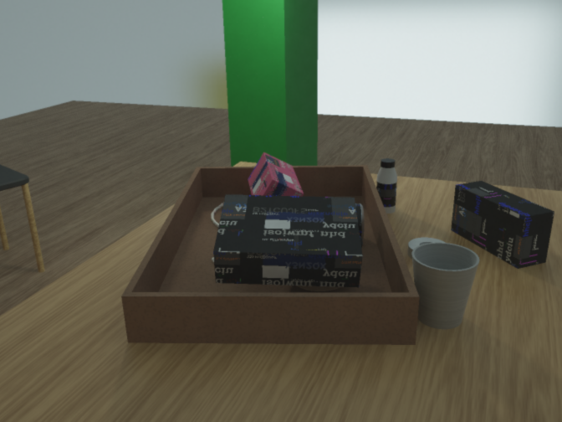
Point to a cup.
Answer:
(443, 285)

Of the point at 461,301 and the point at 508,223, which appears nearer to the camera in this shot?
the point at 461,301

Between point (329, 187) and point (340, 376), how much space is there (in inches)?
25.92

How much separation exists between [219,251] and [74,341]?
0.24 metres

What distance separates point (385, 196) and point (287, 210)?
38.4 cm

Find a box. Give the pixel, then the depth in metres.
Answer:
(273, 178), 1.096 metres

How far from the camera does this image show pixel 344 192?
4.296ft

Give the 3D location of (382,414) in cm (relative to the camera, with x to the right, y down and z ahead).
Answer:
(11.6, 23.3, 64.0)

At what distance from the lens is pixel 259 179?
3.799 feet

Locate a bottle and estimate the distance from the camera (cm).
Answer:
[387,184], 118.8 cm

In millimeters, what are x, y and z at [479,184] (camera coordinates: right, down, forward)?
(384, -51, 1084)

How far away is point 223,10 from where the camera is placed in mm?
2712

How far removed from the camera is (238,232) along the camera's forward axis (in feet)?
2.73

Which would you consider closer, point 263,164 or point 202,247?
point 202,247

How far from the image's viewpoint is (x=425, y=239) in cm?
103.7

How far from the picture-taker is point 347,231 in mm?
836

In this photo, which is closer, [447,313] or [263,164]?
[447,313]

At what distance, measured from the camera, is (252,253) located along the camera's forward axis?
79.2 cm

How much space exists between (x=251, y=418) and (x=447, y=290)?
318 millimetres

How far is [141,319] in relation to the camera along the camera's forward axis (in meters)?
0.76
